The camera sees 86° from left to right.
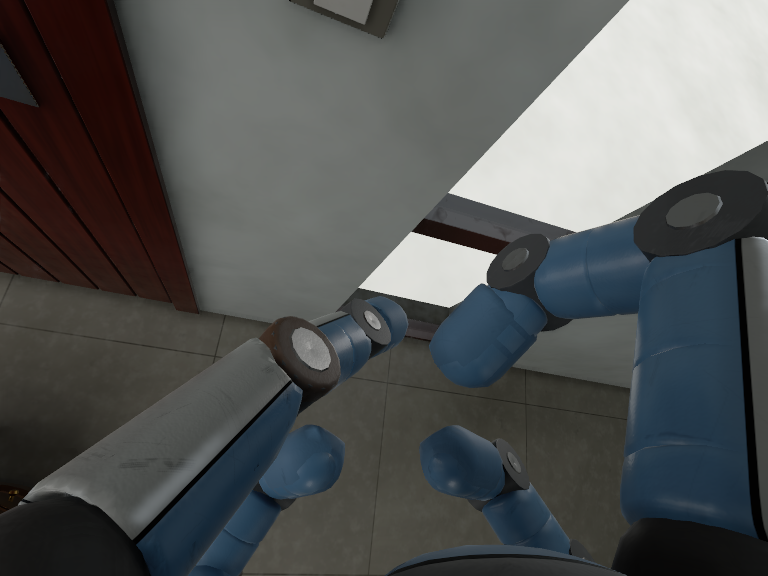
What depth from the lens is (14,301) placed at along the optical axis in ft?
3.977

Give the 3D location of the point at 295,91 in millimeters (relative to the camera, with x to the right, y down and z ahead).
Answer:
(-96, -213, 443)

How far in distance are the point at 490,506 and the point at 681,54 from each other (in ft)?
13.456

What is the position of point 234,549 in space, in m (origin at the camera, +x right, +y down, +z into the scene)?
(-0.051, 0.089, 0.140)

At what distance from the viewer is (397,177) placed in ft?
1.865

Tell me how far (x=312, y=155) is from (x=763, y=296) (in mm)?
536

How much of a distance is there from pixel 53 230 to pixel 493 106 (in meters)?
0.940

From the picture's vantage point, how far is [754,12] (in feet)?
12.402

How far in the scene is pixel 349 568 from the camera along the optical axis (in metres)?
1.301

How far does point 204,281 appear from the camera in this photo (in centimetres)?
108.7

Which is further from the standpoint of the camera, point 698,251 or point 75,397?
point 75,397

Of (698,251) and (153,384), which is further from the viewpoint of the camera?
(153,384)

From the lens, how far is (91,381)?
1.218m

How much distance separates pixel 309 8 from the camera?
1.132ft

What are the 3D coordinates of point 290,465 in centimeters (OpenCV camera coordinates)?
(-3.0, 5.7, 13.1)

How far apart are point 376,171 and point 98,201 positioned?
530 millimetres

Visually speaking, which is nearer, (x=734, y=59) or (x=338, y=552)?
(x=338, y=552)

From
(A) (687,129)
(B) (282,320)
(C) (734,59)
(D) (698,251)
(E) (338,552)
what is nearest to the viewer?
(D) (698,251)

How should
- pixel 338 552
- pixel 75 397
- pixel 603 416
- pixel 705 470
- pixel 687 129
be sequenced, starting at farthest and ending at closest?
pixel 687 129 → pixel 603 416 → pixel 338 552 → pixel 75 397 → pixel 705 470

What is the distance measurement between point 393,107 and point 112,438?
17.73 inches

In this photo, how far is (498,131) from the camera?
1.532ft

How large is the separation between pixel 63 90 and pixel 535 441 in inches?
69.32

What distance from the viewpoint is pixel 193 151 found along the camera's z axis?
56.2 centimetres
